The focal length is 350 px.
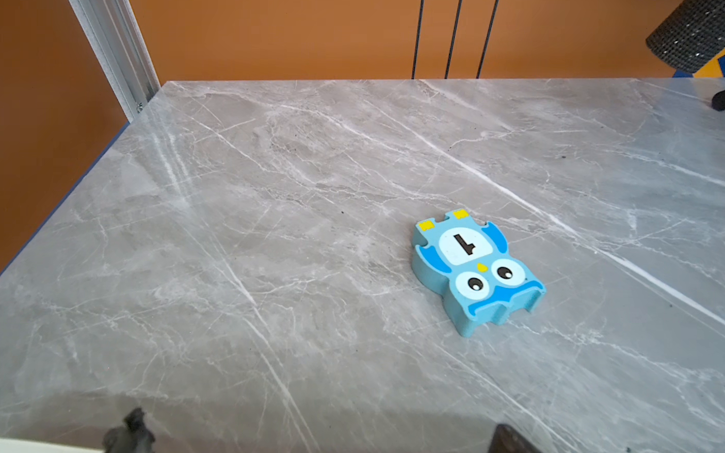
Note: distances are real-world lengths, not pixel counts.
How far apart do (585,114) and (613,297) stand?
19.9 cm

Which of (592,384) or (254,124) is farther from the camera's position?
(254,124)

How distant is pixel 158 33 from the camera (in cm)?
39.5

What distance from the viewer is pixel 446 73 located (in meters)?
0.427

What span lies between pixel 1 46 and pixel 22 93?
35 mm

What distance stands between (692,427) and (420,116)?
0.902ft

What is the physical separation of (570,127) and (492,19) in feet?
0.462

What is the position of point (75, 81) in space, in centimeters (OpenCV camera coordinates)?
(-30.2, -14.2, 34.1)

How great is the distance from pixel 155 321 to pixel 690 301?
0.308 metres

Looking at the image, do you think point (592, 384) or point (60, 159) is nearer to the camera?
point (592, 384)

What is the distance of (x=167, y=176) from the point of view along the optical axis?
28.6 cm

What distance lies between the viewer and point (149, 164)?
11.67 inches

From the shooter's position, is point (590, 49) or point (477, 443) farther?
point (590, 49)

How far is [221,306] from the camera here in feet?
0.660

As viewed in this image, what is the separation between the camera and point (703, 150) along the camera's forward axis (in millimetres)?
312

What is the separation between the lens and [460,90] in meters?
0.385

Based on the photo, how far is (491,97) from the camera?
373 mm

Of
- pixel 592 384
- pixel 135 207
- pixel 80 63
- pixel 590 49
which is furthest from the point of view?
pixel 590 49

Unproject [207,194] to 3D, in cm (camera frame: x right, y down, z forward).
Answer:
(-12.6, -2.4, 27.0)

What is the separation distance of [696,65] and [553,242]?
14.9cm

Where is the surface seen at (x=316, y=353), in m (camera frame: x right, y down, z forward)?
(-0.026, 0.065, 0.184)

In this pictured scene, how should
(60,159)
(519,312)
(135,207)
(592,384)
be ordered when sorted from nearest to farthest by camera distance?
(592,384)
(519,312)
(135,207)
(60,159)

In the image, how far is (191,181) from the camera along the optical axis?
0.280m
